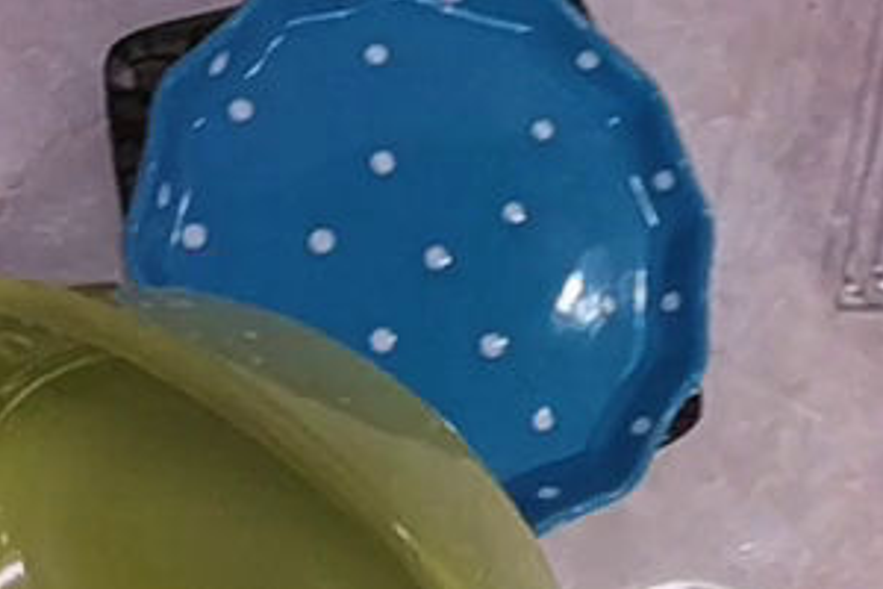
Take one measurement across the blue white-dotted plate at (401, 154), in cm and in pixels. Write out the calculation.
Real size ≈ 19.3 cm
Opposite edges: (200, 48), (704, 358)
Size in pixels = √((704 - 200)² + (358 - 48)²) = 592 px
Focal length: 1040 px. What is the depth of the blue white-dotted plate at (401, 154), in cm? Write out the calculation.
Depth = focal length × real size / size in pixels = 1040 × 19.3 / 592 = 33.9 cm
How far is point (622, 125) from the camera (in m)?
0.371
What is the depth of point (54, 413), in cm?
12.9
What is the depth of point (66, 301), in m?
0.082
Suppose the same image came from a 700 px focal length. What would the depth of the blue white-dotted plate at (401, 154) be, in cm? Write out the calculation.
Depth = focal length × real size / size in pixels = 700 × 19.3 / 592 = 22.8 cm
